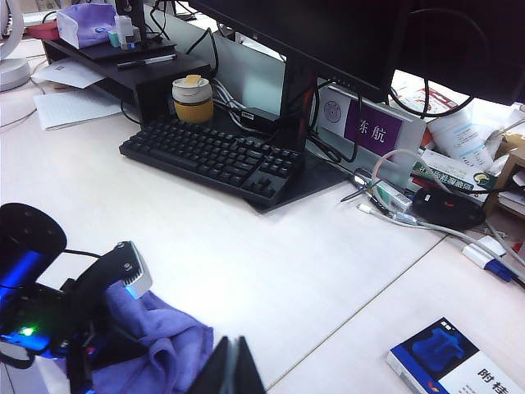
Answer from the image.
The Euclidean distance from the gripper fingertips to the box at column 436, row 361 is 16.6 inches.
